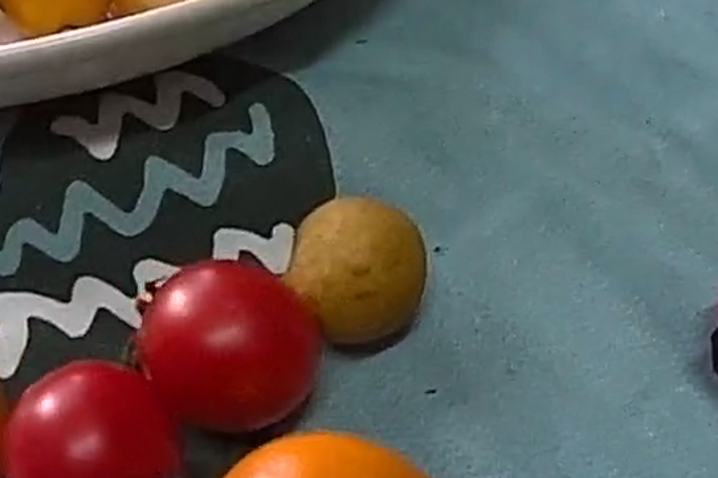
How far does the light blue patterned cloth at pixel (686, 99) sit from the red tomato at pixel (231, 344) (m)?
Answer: 0.148 metres.
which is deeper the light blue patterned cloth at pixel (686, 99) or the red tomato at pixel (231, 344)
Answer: The light blue patterned cloth.
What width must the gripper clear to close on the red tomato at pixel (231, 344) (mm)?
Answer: 31 millimetres.
